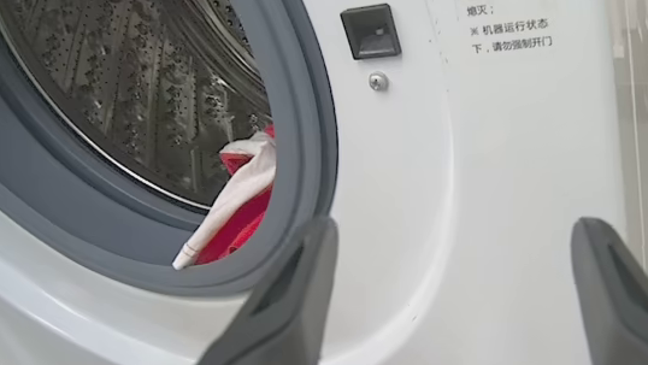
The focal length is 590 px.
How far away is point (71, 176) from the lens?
1.514 ft

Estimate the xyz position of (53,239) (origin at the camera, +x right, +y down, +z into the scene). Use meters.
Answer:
(-0.180, 0.037, 0.439)

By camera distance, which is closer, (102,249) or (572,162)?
(572,162)

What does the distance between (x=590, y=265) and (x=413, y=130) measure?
16.9 centimetres

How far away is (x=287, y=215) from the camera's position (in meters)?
0.312

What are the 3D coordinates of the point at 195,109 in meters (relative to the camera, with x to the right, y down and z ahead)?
(-0.135, -0.080, 0.661)

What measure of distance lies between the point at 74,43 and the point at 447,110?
46.9 cm

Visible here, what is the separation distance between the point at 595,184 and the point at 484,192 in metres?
0.043

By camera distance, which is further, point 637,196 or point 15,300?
point 15,300

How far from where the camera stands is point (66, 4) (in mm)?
577

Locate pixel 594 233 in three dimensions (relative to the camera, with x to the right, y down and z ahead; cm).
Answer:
(4.1, 0.8, 8.4)

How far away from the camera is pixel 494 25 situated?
18.5 centimetres

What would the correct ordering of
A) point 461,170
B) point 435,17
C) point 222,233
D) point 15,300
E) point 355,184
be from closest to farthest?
point 435,17 → point 461,170 → point 355,184 → point 222,233 → point 15,300

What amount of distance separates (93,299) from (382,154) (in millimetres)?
296

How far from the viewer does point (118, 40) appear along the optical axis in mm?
616

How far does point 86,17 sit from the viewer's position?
59.3cm

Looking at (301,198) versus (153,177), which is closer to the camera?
(301,198)

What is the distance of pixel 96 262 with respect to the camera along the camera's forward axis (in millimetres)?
434

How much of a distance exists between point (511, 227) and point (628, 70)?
0.253 feet

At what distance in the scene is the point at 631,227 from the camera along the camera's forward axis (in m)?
0.212

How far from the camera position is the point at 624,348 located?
0.068 meters

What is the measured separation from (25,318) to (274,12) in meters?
0.368

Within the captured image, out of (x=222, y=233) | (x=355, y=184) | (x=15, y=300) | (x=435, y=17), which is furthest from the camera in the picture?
(x=15, y=300)
